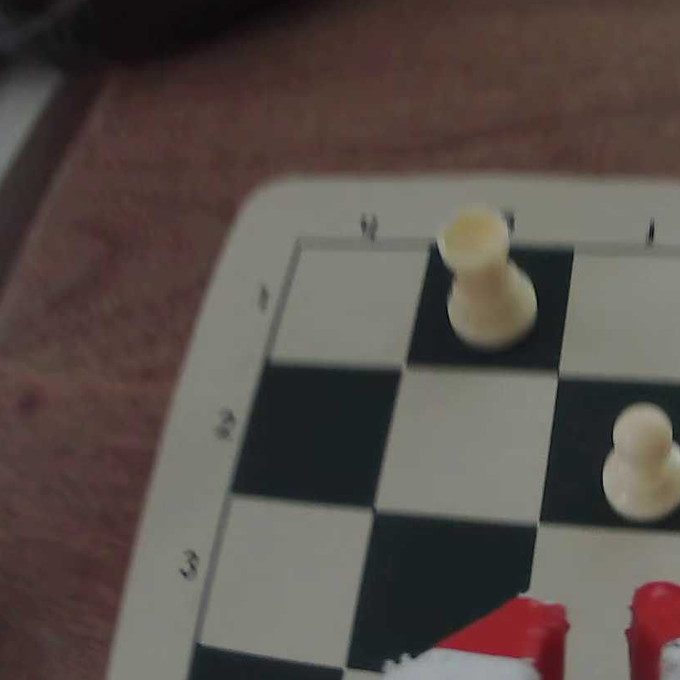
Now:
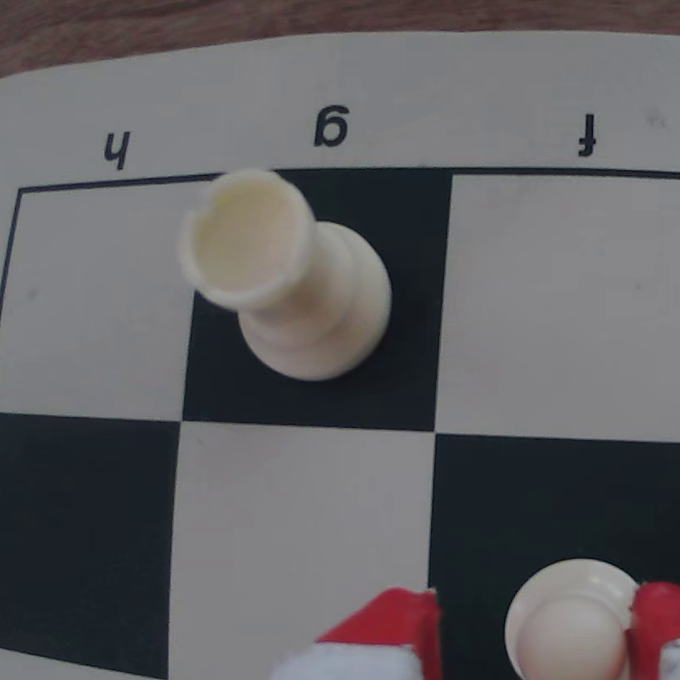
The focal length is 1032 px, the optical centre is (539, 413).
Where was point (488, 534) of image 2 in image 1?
[585, 429]
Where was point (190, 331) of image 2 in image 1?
[414, 321]
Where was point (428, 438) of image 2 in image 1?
[554, 381]
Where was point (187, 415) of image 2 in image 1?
[407, 366]
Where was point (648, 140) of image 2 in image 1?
out of view
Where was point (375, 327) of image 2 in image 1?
[527, 323]
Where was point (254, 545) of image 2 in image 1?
[442, 434]
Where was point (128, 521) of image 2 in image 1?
[360, 422]
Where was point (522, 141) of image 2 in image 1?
[614, 234]
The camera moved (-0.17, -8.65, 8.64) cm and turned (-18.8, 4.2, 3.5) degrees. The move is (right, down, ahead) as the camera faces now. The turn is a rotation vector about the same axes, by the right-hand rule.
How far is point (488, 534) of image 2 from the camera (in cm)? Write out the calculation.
Same point in image 1: (585, 429)
Lens distortion: small
With the camera's turn undone = (585, 429) rotated by (18.8, -4.2, -3.5) degrees = (499, 79)
Shift in y = 79 − 534 = -455 px
Pixels from centre = 79 − 413 = -334 px
Depth = (focal length × move down − pixels from centre × move ahead) ÷ shift = (1032 × (-8.65) − (-334) × 8.64) ÷ (-455) = (-8926.8 − (-2885.76)) ÷ (-455) = -6041.04 ÷ (-455) = 13.3 cm
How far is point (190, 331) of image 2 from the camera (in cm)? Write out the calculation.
Same point in image 1: (414, 321)
Lens distortion: too large to triangulate
Depth by eye ≈ 14.0 cm
